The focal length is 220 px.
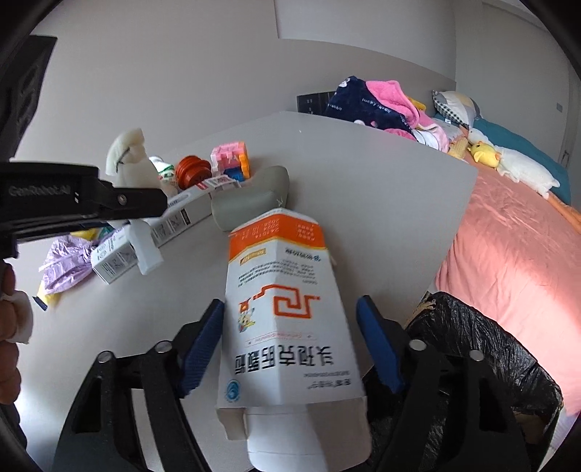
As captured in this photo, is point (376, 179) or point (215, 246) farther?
point (376, 179)

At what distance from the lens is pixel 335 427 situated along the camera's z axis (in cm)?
6.3

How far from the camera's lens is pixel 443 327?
0.212m

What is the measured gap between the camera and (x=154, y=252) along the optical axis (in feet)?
0.375

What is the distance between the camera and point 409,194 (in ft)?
0.690

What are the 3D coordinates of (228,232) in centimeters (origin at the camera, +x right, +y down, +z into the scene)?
(-5.4, -1.1, 18.9)

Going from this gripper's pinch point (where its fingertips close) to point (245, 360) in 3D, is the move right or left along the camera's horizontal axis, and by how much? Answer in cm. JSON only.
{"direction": "left", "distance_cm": 2.0}

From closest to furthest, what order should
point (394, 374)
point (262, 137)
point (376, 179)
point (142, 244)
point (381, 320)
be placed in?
point (394, 374) < point (381, 320) < point (142, 244) < point (376, 179) < point (262, 137)

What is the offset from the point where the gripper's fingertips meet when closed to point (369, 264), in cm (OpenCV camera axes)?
(5.5, -2.2, 2.3)

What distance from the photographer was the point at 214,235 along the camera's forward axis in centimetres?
18.7

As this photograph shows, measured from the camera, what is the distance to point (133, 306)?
0.139m

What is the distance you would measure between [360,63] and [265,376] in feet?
3.009

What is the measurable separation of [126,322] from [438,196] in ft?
1.051

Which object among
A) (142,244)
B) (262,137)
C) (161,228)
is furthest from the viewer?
(262,137)

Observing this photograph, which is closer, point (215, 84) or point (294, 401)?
point (294, 401)

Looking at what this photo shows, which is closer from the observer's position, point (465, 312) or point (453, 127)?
point (465, 312)

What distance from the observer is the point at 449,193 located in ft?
0.688

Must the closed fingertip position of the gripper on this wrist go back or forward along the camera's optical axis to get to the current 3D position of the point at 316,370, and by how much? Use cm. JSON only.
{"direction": "back", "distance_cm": 5.3}

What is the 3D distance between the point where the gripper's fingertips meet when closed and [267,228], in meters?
0.049

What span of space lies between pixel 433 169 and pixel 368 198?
0.141 metres

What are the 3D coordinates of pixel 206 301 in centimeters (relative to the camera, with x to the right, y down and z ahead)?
(-5.8, 3.9, 14.1)

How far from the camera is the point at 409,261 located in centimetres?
14.9

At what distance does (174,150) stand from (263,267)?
42.2cm

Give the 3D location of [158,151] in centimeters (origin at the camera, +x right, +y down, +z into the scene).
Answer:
(-27.6, -19.4, 37.9)

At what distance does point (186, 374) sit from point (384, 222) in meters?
0.179

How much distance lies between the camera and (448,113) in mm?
1131

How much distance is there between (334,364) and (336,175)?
0.208 meters
